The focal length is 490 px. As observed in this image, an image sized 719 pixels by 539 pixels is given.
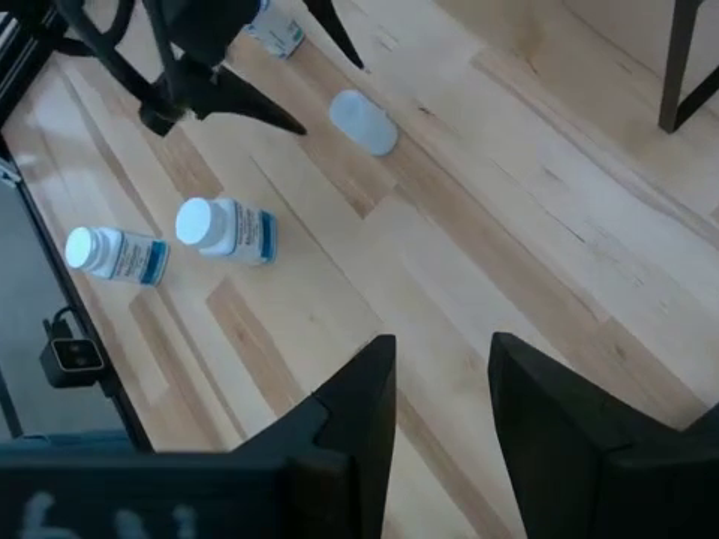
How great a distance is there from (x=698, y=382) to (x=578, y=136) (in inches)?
7.28

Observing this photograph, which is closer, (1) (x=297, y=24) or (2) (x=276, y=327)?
(2) (x=276, y=327)

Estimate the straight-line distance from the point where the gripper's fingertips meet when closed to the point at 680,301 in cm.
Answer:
26.4

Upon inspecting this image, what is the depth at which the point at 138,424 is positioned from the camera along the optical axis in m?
0.520

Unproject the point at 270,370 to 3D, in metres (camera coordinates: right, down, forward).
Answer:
(-0.080, 0.092, 0.447)

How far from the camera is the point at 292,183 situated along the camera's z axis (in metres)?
0.465

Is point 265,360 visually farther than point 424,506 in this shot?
Yes

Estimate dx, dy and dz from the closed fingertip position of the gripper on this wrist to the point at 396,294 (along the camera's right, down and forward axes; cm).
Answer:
(1.1, 0.0, 28.8)

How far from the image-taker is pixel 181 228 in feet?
1.338

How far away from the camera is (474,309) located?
1.186 feet

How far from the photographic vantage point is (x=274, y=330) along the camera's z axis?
1.481ft

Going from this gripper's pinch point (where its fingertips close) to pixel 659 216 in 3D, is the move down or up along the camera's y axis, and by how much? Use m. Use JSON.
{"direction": "up", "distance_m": 0.056}

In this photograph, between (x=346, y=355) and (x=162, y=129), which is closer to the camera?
(x=162, y=129)

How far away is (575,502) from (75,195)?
0.702 metres

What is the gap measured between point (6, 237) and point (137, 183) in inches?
10.32

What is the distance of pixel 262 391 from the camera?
0.448 m

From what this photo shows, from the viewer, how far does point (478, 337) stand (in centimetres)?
35.7

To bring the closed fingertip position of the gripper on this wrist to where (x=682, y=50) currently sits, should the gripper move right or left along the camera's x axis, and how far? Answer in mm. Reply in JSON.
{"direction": "right", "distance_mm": 136}

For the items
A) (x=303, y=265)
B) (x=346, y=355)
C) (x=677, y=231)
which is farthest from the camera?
(x=303, y=265)

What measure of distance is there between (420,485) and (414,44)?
36.7cm

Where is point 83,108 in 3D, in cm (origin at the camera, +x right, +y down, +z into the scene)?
(-35.7, -20.9, 66.0)

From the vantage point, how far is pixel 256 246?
43.9 centimetres

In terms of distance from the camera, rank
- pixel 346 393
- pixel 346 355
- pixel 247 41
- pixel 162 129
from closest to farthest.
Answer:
pixel 346 393 → pixel 162 129 → pixel 346 355 → pixel 247 41

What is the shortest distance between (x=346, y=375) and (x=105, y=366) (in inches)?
21.32

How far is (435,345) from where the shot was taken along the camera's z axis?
0.373 metres

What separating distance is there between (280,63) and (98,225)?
0.981 feet

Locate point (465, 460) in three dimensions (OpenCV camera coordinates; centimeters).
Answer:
(7.8, 14.1, 34.8)
